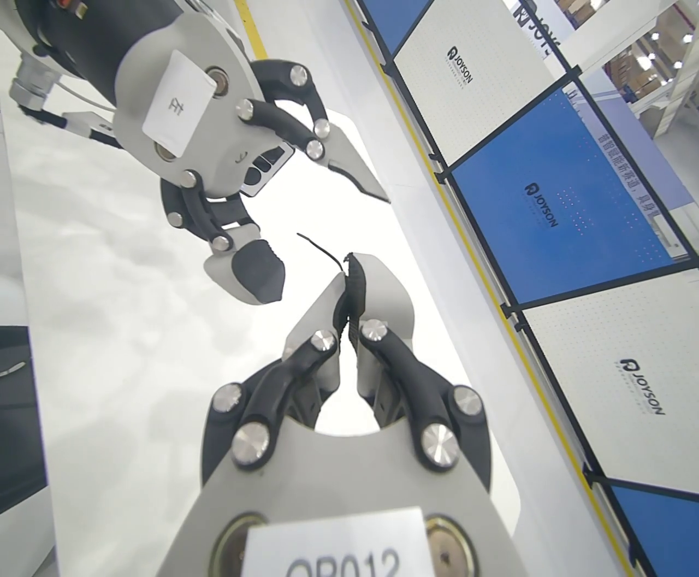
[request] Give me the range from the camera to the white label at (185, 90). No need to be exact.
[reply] 11cm
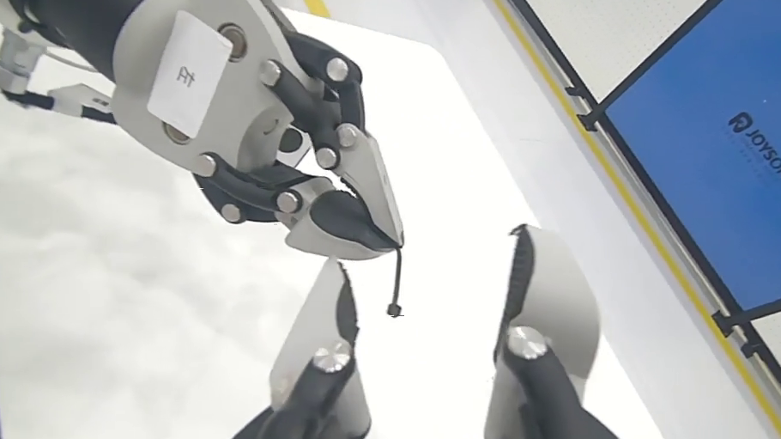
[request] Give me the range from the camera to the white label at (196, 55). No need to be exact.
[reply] 14cm
